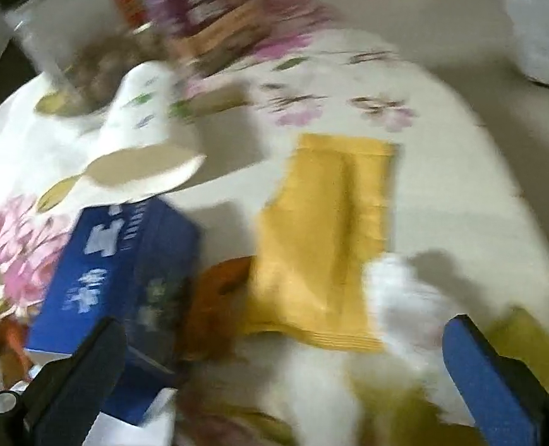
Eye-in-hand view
1. The spot at column 139, row 50 and the spot at column 149, row 157: which one is nearer to the camera?
The spot at column 149, row 157
2. The spot at column 212, row 377 and the spot at column 369, row 91: which one is nearer to the camera?
The spot at column 212, row 377
3. The spot at column 301, row 418 and the spot at column 377, row 177: which one is nearer to the camera?
The spot at column 301, row 418
